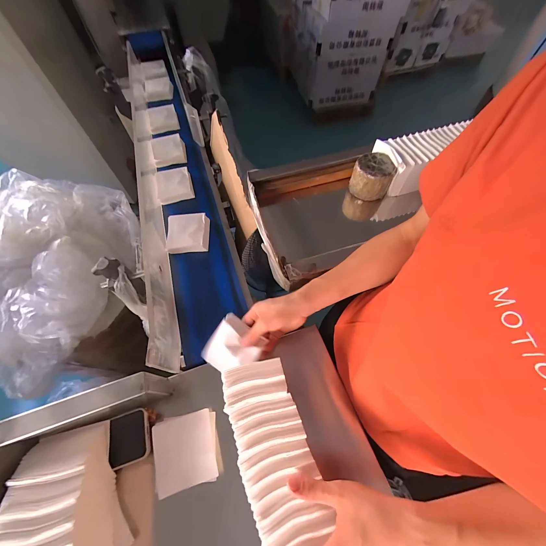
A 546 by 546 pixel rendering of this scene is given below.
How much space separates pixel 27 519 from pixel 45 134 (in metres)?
1.79

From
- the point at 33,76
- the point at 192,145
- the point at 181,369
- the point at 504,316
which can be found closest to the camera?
the point at 504,316

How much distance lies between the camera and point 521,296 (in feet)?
0.57

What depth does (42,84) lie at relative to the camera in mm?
1121

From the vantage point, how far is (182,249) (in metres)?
0.58

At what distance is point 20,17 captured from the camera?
1012mm

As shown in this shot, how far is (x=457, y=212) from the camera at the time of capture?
0.752 feet

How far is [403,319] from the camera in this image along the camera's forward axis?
10.09 inches

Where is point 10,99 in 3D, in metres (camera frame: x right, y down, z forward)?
(-1.289, -0.849, 1.223)

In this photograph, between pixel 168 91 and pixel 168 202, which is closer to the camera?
pixel 168 202

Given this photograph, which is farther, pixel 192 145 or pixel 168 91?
pixel 168 91

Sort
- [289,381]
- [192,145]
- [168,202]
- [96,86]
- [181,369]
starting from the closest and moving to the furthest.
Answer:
[181,369], [289,381], [168,202], [192,145], [96,86]

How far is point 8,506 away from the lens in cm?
31.0

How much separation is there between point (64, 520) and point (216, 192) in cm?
69.1

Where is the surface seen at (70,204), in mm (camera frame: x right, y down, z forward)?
(-635, -214, 782)

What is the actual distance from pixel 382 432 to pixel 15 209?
1043mm

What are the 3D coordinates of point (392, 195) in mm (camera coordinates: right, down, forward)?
(297, -192, 617)

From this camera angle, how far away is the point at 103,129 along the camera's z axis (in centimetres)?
138.5

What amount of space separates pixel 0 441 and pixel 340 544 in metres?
0.45

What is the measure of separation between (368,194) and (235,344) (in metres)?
0.45

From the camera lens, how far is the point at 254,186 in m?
0.58

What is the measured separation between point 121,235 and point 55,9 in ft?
3.71

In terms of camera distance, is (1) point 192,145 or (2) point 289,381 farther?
(1) point 192,145
